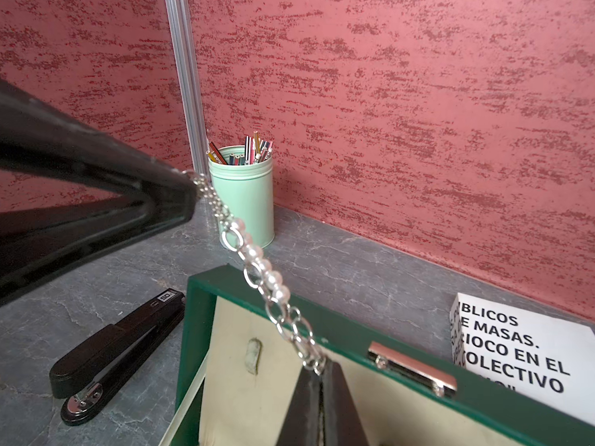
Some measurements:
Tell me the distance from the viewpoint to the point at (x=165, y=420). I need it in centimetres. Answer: 28.2 cm.
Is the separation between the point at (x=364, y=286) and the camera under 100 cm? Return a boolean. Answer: True
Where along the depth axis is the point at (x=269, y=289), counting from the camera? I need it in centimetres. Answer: 10.2 cm.
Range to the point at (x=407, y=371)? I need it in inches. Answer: 3.9 in.
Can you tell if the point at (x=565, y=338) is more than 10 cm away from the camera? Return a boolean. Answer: True
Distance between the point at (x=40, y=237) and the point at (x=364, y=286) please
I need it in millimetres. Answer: 411 mm.
